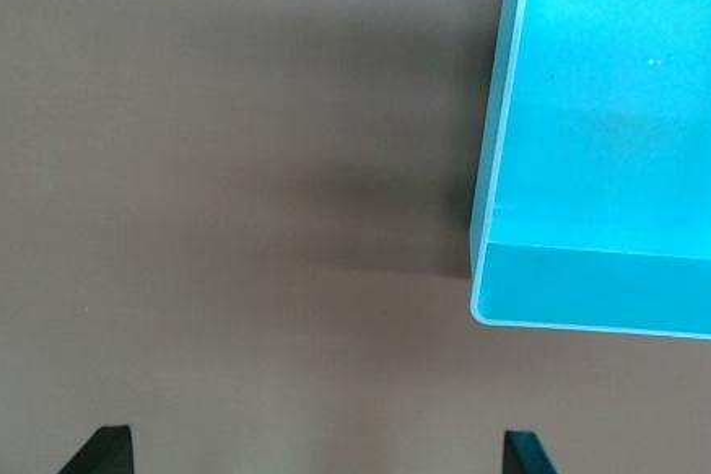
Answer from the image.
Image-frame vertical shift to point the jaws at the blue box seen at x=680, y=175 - up
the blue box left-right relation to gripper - right
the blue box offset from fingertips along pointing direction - 0.31 metres
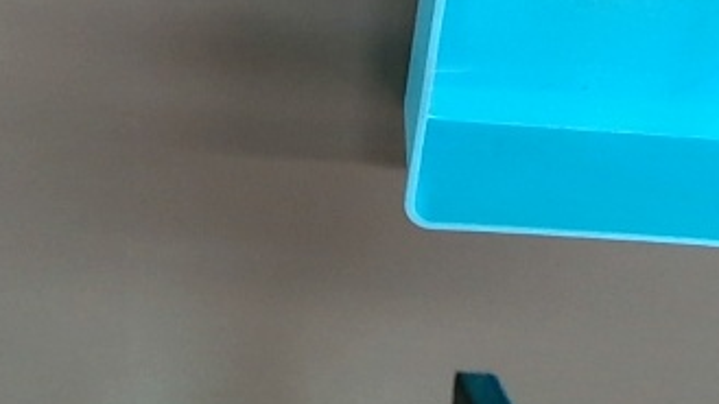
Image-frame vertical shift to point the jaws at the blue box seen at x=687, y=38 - up
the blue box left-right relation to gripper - right
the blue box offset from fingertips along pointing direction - 0.31 metres
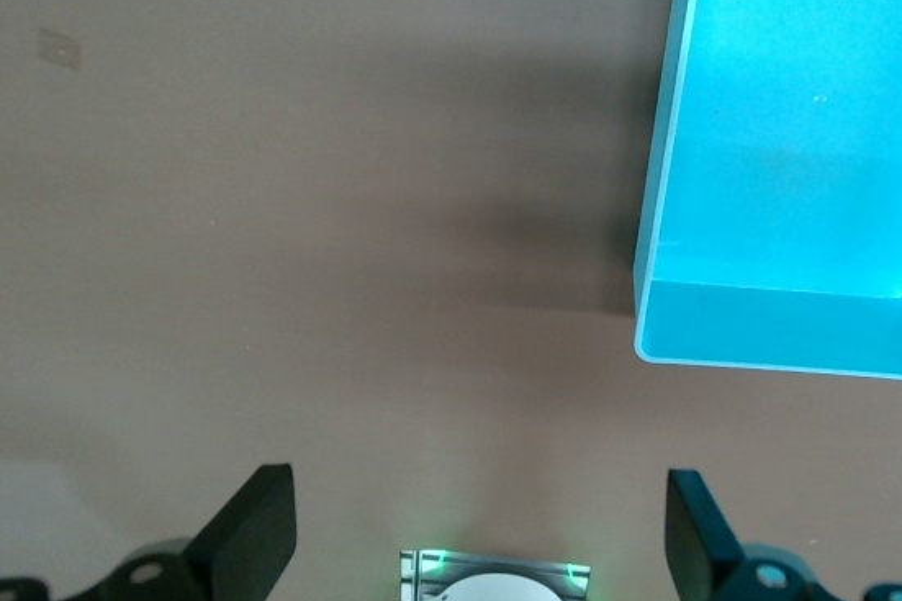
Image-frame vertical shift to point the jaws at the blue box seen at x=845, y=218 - up
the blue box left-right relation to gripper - right
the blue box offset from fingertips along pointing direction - 0.31 metres
